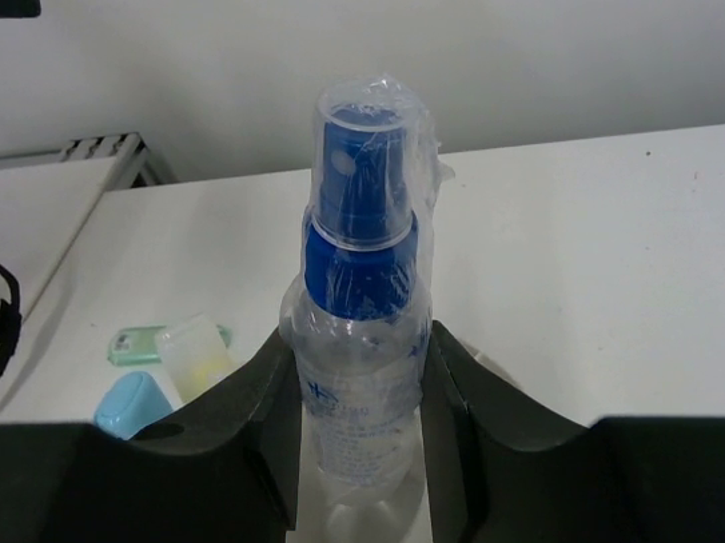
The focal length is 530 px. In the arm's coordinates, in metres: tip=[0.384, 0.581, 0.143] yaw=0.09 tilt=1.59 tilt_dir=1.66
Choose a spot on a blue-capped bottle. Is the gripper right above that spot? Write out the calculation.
Blue-capped bottle: pixel (355, 323)
Where the gripper would land: (425, 507)
Gap right in the image ≈ 0.006 m (as if seen from straight overhead; perspective puts the point's pixel left of the landing spot)
Gap up in the image ≈ -0.022 m (as if seen from straight overhead; perspective puts the point's pixel above the landing spot)
Image right, in the arm's axes = (cos(yaw), sin(yaw)) = (cos(0.09), sin(0.09)) = (0.996, 0.090)
Image up, in the arm's axes = (-sin(yaw), cos(yaw)) = (-0.090, 0.996)
Move = gap right × image right + gap up × image up = 0.006 × (0.996, 0.090) + (-0.022) × (-0.090, 0.996) = (0.008, -0.021) m
New position = tip + move = (0.384, 0.581) + (0.008, -0.021) = (0.392, 0.560) m
Distance to move = √(0.008² + (-0.021)²) = 0.022 m
Lined up (within 0.02 m)? 0.022 ≥ 0.02, so no
